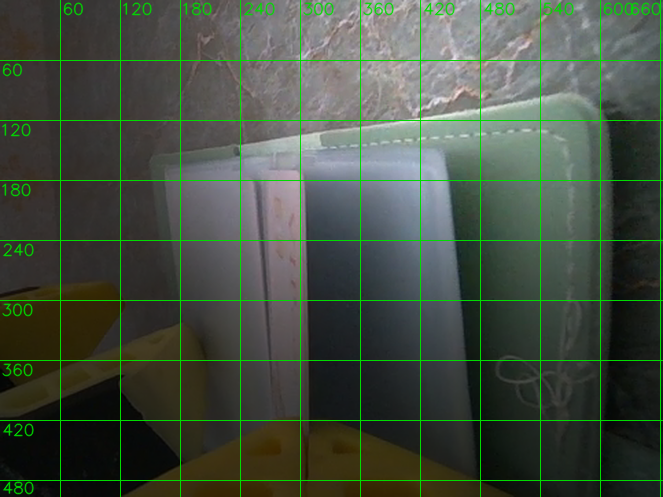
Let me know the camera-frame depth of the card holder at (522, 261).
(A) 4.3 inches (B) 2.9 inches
B

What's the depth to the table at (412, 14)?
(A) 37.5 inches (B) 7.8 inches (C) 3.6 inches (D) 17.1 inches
C

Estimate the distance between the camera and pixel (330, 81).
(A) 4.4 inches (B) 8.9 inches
A

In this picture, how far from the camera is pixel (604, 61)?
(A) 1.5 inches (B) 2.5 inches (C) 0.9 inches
B

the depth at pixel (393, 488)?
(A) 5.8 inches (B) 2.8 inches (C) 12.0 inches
B

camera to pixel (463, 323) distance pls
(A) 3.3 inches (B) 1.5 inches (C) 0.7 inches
A

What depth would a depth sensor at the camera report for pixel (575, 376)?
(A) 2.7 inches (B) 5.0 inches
A

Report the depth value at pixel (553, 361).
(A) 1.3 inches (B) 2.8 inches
B

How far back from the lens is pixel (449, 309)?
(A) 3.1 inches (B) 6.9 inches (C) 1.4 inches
A

